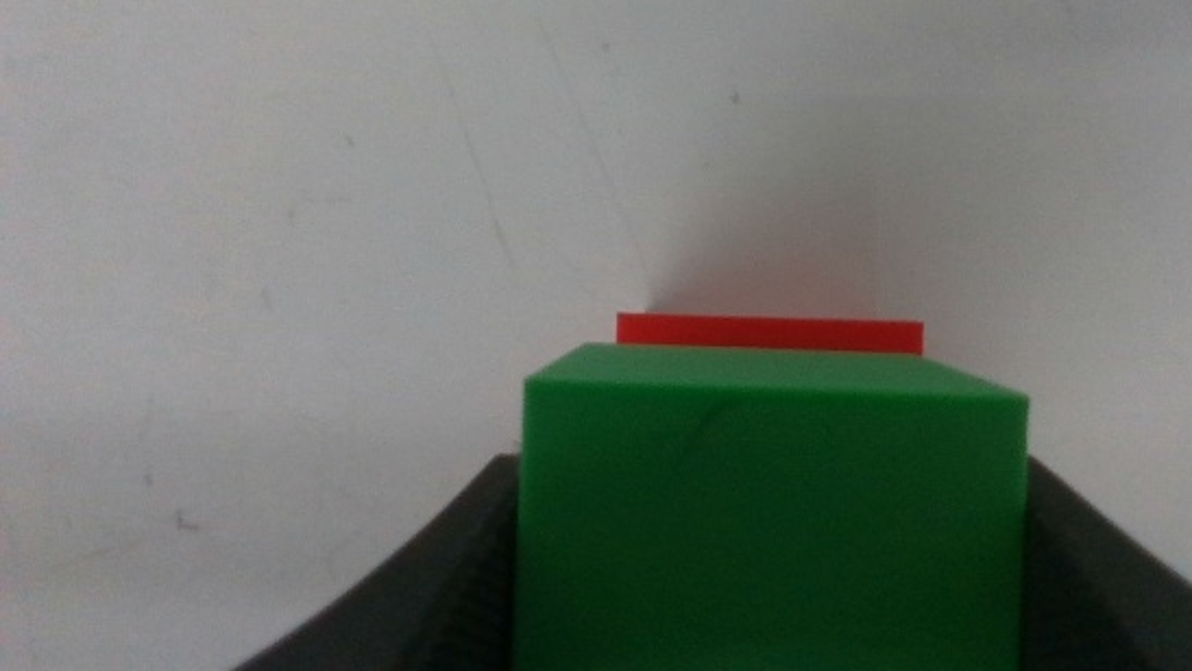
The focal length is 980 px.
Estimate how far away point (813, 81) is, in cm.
21.0
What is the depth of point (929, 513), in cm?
10.6
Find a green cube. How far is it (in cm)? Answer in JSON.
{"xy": [772, 493], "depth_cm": 10.7}
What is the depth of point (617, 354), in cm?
16.7
